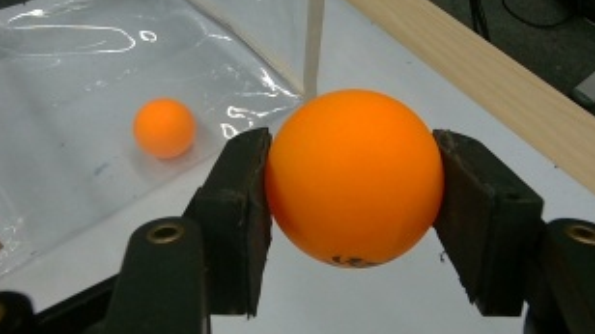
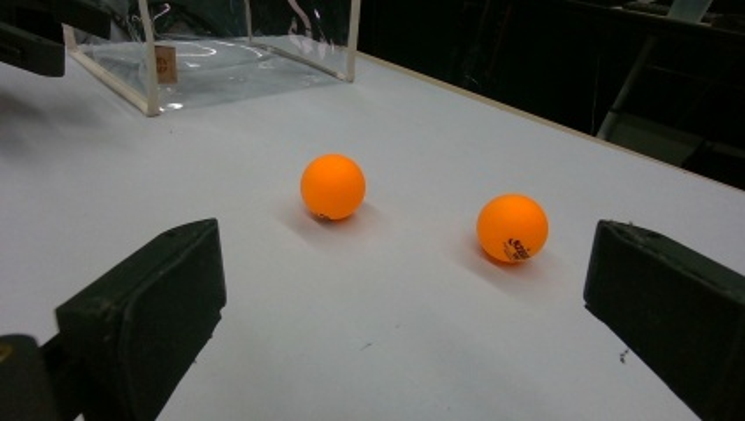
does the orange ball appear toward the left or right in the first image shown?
Left
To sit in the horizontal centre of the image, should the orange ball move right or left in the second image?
Left
